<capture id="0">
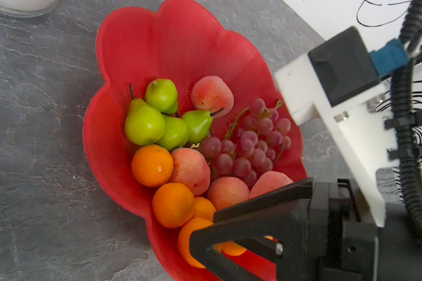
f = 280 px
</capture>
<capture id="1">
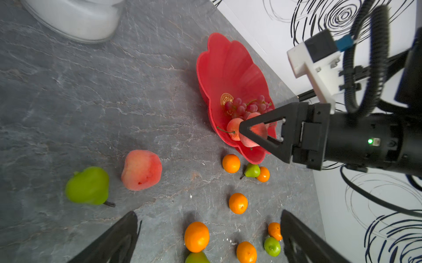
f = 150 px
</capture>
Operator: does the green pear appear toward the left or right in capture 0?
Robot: left
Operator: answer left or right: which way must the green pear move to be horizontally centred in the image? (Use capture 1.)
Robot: right
